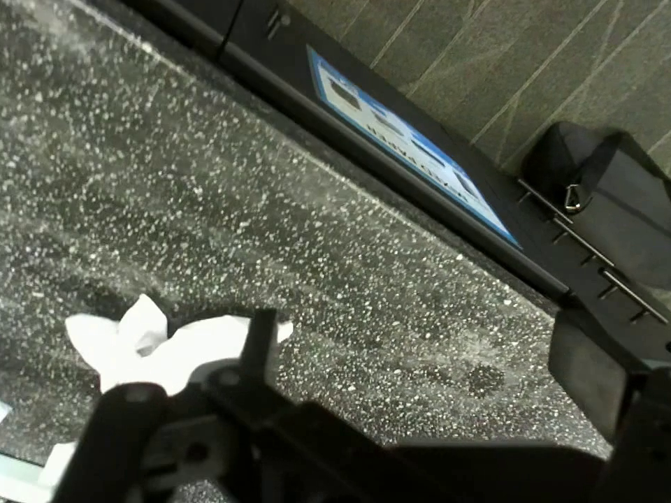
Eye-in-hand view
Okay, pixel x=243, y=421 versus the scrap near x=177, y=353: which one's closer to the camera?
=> Pixel x=243, y=421
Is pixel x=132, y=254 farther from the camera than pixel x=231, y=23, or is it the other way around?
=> Pixel x=231, y=23
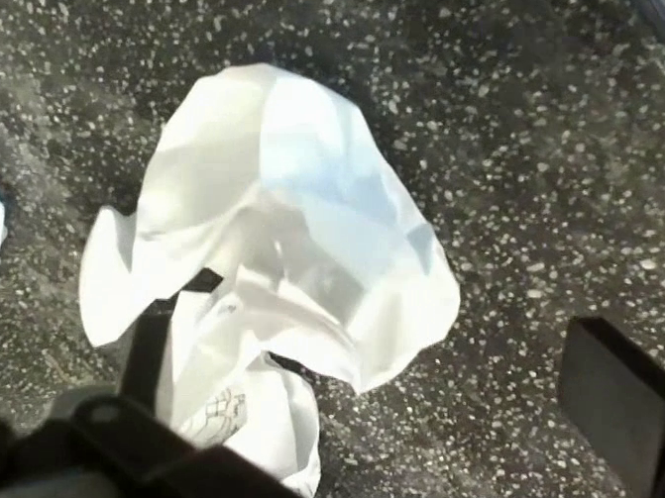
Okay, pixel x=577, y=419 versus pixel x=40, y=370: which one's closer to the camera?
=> Pixel x=577, y=419
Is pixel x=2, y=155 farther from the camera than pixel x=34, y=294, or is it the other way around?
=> Pixel x=34, y=294
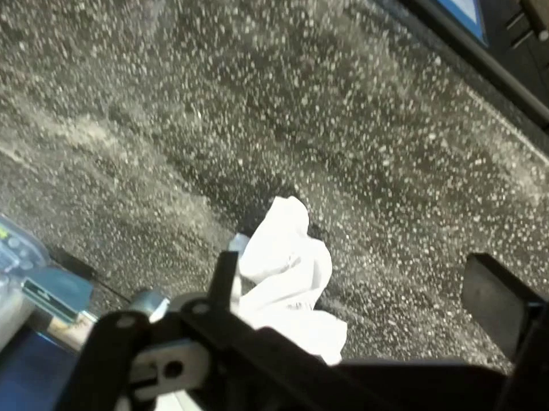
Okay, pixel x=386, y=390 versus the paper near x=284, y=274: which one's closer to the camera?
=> Pixel x=386, y=390
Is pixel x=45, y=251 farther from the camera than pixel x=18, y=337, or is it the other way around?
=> Pixel x=18, y=337
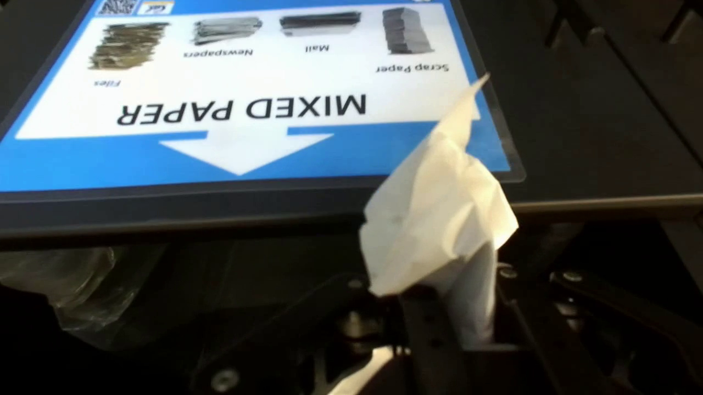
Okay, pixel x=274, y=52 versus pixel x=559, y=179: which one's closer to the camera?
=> Pixel x=559, y=179
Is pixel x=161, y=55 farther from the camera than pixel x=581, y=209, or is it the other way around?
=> Pixel x=161, y=55
